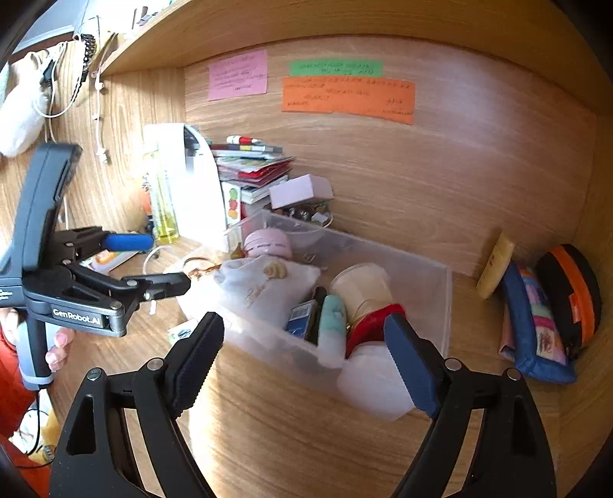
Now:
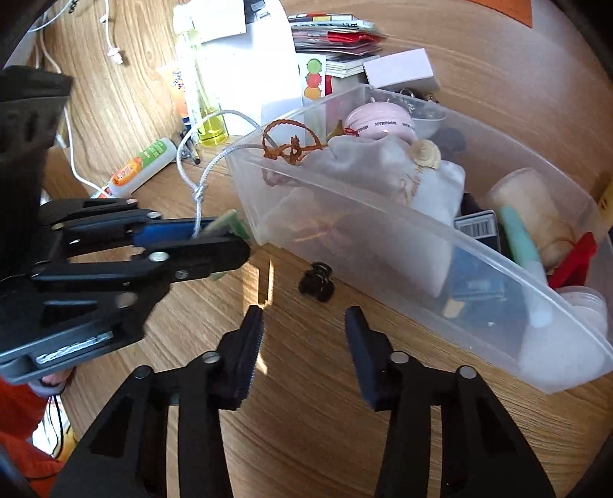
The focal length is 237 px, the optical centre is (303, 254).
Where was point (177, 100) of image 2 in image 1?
[144, 200]
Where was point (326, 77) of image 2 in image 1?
[241, 203]
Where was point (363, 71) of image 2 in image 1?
[267, 195]
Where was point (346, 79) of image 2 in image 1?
[253, 204]
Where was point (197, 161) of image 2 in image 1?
[156, 256]
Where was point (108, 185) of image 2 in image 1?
[91, 261]
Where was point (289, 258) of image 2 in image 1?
hidden
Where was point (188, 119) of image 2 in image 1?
[151, 217]
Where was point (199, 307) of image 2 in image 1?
[152, 353]
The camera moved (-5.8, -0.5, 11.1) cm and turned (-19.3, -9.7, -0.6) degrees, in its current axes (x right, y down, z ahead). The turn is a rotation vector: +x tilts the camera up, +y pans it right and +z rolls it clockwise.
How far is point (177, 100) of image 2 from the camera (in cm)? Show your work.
Match in image 1: (144, 200)
Lens distortion: too large to triangulate
Estimated depth ≈ 27.1 cm
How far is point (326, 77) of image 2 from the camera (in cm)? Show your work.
Match in image 1: (241, 203)
Lens distortion: too large to triangulate
Estimated depth ≈ 18.7 cm
